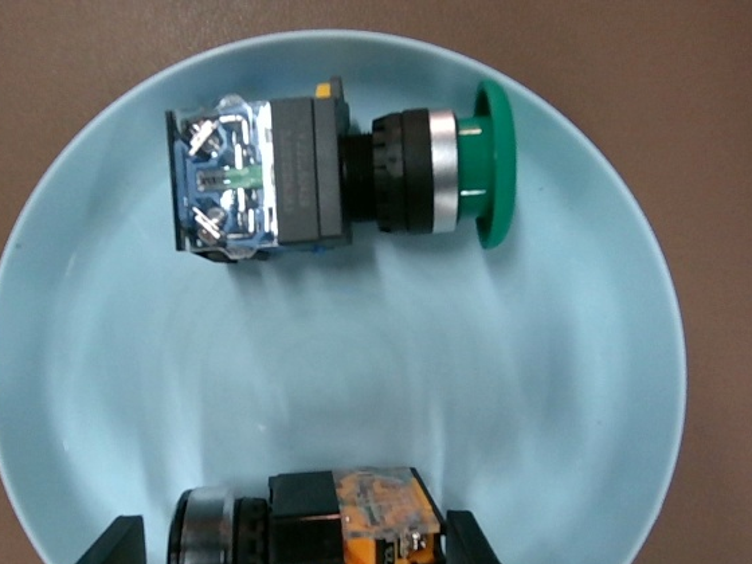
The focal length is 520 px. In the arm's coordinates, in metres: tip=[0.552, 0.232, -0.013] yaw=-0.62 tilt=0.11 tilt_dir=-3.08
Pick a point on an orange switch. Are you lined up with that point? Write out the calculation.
Orange switch: at (340, 551)
Where the gripper would land: (298, 524)
Error right in the picture: about 0.016 m
Error up in the picture: about 0.014 m (measured in the arm's xy plane; from this camera angle, the point appears below the landing spot)
Picture right, in the arm's axes = (cos(yaw), sin(yaw)) = (cos(-0.62), sin(-0.62)) = (0.814, -0.581)
Picture up, in the arm's axes = (-sin(yaw), cos(yaw)) = (0.581, 0.814)
Move = error right * picture right + error up * picture up = 0.016 * (0.814, -0.581) + 0.014 * (0.581, 0.814) = (0.021, 0.002) m
New position = tip + move = (0.552, 0.232) + (0.021, 0.002) = (0.573, 0.234) m
Distance to move = sqrt(0.021^2 + 0.002^2) = 0.021 m
Lined up (within 0.02 m)? 0.021 >= 0.02, so no
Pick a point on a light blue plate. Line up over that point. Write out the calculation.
Light blue plate: at (98, 376)
Where the gripper would land: (298, 524)
Error right in the picture: about -0.059 m
Error up in the picture: about 0.049 m
Picture right, in the arm's axes = (cos(yaw), sin(yaw)) = (cos(-0.62), sin(-0.62)) = (0.814, -0.581)
Picture up, in the arm's axes = (-sin(yaw), cos(yaw)) = (0.581, 0.814)
Move = error right * picture right + error up * picture up = -0.059 * (0.814, -0.581) + 0.049 * (0.581, 0.814) = (-0.020, 0.074) m
New position = tip + move = (0.552, 0.232) + (-0.020, 0.074) = (0.532, 0.306) m
Distance to move = sqrt((-0.020)^2 + 0.074^2) = 0.077 m
Lined up to begin with (within 0.02 m)? 0.077 >= 0.02, so no
